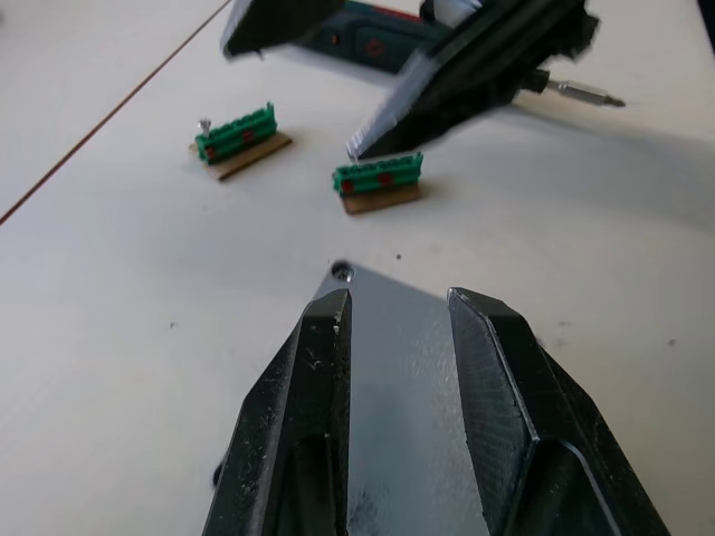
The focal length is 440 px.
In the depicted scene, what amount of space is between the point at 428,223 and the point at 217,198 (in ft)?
0.37

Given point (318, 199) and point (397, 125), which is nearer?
point (397, 125)

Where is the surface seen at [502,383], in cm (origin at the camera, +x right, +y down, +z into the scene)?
(2.2, 1.8, 6.6)

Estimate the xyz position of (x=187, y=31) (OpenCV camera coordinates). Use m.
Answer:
(-0.124, -0.171, 0.316)

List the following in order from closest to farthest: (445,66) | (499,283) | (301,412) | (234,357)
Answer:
(301,412) → (445,66) → (234,357) → (499,283)

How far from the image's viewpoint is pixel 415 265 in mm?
217

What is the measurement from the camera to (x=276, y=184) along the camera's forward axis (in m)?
0.24

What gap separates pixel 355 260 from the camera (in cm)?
21.5

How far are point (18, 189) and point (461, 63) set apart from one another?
22.6 centimetres

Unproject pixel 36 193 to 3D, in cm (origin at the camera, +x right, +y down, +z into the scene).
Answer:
(-16.4, -3.7, 22.0)

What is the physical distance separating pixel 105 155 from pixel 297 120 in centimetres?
11.1

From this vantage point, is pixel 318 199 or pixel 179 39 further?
pixel 179 39

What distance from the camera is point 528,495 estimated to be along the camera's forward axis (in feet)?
0.20

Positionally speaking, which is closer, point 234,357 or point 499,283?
point 234,357

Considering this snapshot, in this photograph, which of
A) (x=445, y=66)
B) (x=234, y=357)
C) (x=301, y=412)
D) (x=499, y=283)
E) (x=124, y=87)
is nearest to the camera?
(x=301, y=412)

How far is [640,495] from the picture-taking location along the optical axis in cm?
5.4

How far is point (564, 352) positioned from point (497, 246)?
6.3cm

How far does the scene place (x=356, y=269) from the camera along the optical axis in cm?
21.2

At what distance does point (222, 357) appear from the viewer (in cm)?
18.0

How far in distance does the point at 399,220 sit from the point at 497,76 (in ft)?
0.39

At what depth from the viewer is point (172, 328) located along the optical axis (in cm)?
18.5

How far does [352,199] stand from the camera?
23.3cm

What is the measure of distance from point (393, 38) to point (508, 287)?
7.10 inches
